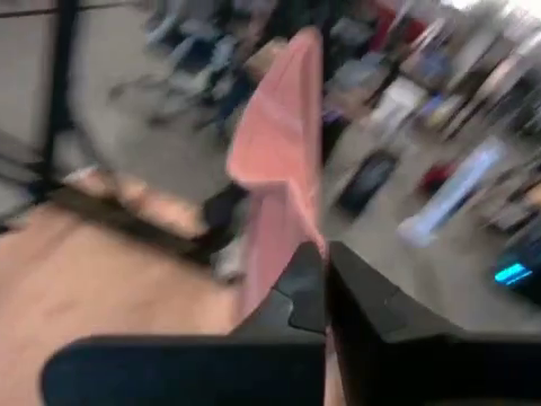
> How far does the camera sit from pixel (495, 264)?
3.15 m.
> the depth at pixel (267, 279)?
0.13 m.
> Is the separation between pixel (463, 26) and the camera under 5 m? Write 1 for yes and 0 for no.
1
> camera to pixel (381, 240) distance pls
2.94 m.
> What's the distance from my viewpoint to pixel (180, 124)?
2.85 m.
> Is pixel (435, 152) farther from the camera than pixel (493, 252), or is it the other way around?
Pixel (435, 152).
